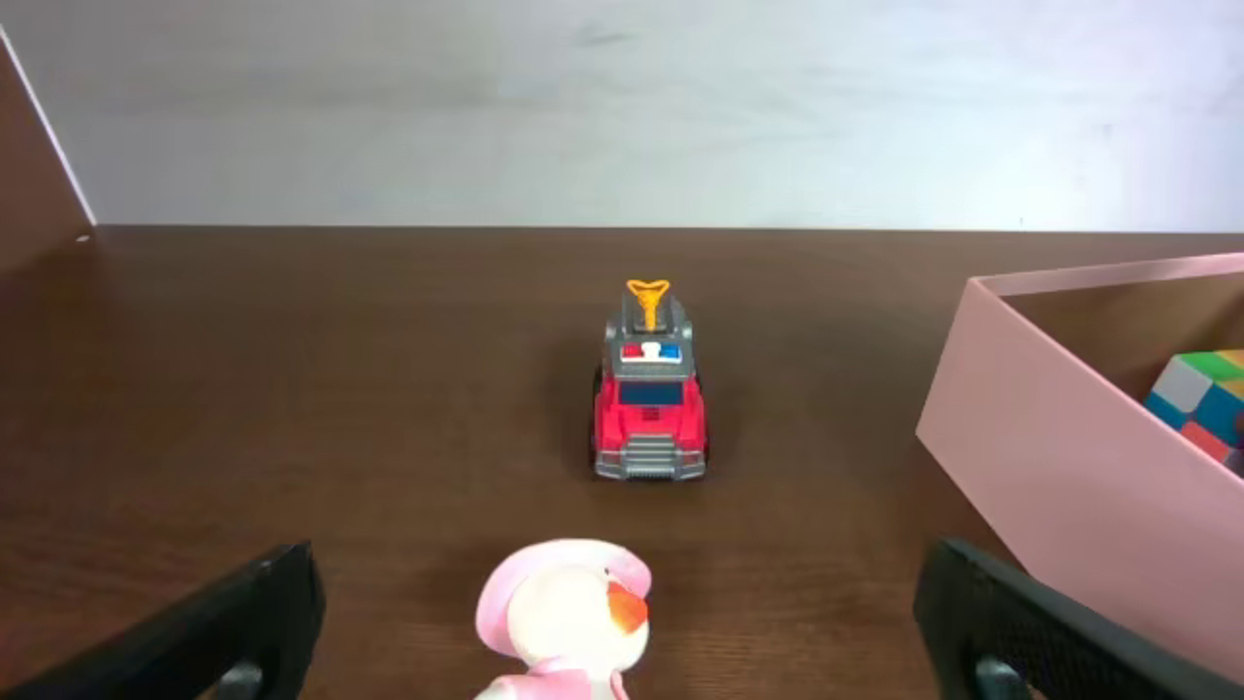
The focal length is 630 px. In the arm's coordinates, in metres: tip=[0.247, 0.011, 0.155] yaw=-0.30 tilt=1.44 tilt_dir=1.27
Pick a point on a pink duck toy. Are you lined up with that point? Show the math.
Pink duck toy: at (564, 609)
Where the gripper would land if lowered vertically: below the picture
Error right in the picture ≈ -0.021 m
Error up in the picture ≈ 0.078 m
Picture right, in the arm's axes = (cos(yaw), sin(yaw)) = (cos(-0.30), sin(-0.30)) = (0.955, -0.296)
Picture up, in the arm's axes = (-sin(yaw), cos(yaw)) = (0.296, 0.955)
Move = error right * picture right + error up * picture up = -0.021 * (0.955, -0.296) + 0.078 * (0.296, 0.955) = (0.003, 0.081) m
Goal = tip + move = (0.247, 0.011) + (0.003, 0.081) = (0.250, 0.092) m
Length of the move = sqrt(0.003^2 + 0.081^2) = 0.081 m
Lined up (within 0.02 m)? 0.081 >= 0.02, so no
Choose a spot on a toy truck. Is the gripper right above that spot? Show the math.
Toy truck: at (650, 424)
Where the gripper would land if lowered vertically: below the picture
Error right in the picture ≈ 0.014 m
Error up in the picture ≈ 0.189 m
Picture right, in the arm's axes = (cos(yaw), sin(yaw)) = (cos(-0.30), sin(-0.30)) = (0.955, -0.296)
Picture up, in the arm's axes = (-sin(yaw), cos(yaw)) = (0.296, 0.955)
Move = error right * picture right + error up * picture up = 0.014 * (0.955, -0.296) + 0.189 * (0.296, 0.955) = (0.069, 0.176) m
Goal = tip + move = (0.247, 0.011) + (0.069, 0.176) = (0.316, 0.187) m
Length of the move = sqrt(0.069^2 + 0.176^2) = 0.189 m
Lined up (within 0.02 m)? 0.189 >= 0.02, so no
